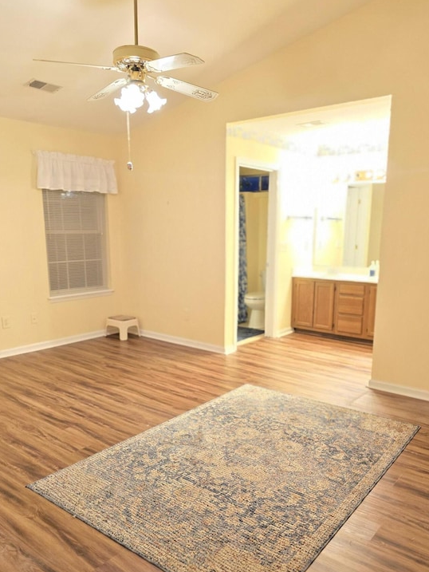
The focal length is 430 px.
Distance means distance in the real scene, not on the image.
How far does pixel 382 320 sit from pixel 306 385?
35.9 inches

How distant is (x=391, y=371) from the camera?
3.78 meters

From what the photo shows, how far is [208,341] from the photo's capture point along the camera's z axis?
5.15 m

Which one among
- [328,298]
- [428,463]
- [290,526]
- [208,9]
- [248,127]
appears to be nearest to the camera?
[290,526]

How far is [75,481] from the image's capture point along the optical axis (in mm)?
2447

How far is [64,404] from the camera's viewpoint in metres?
3.55

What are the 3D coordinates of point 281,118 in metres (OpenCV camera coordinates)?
(0.70, -1.72, 4.49)

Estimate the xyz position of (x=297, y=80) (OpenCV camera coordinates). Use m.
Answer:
(0.77, -1.88, 4.02)

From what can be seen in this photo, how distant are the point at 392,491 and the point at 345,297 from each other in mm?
3493

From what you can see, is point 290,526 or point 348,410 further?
point 348,410

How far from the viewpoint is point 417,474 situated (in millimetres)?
2495

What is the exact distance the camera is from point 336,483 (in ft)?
7.88

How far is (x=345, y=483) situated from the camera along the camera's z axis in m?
2.40

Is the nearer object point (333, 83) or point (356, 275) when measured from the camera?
point (333, 83)

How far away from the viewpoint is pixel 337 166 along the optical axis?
6.07 meters

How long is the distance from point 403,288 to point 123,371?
2.79 meters

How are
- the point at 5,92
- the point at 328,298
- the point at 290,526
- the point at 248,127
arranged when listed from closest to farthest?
the point at 290,526
the point at 5,92
the point at 248,127
the point at 328,298

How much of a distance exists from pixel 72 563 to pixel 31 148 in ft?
14.4

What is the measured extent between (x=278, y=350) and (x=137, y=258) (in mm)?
2254

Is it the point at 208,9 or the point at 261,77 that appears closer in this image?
the point at 208,9

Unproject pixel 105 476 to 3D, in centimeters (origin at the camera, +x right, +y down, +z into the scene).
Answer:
(-64, 112, 249)

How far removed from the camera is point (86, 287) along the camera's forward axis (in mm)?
5748

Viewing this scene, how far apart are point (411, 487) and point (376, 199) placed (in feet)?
13.5
